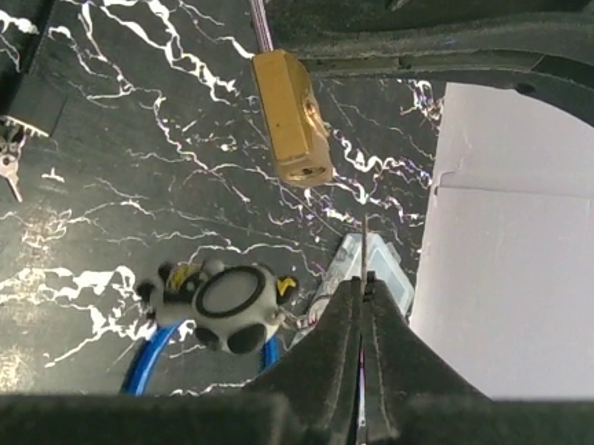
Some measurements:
### What's the range from the camera to pixel <571, 107>?
approx. 7.0in

### what depth is pixel <425, 311> at
approx. 34.9in

### depth of pixel <509, 15>
approx. 5.7in

### How far is it from pixel <509, 15> over to pixel <55, 245>?
approx. 15.0in

### Quick one: depth of pixel <55, 245>?
approx. 17.5in

### Find the difference in distance from the camera, pixel <376, 95> versus pixel <327, 28>.
approx. 23.4in

### how far is pixel <376, 95> from pixel <425, 311> in real life
approx. 13.3in

### In three-dimensional space, how far apart are pixel <200, 247> and pixel <571, 107>?
approx. 16.2in

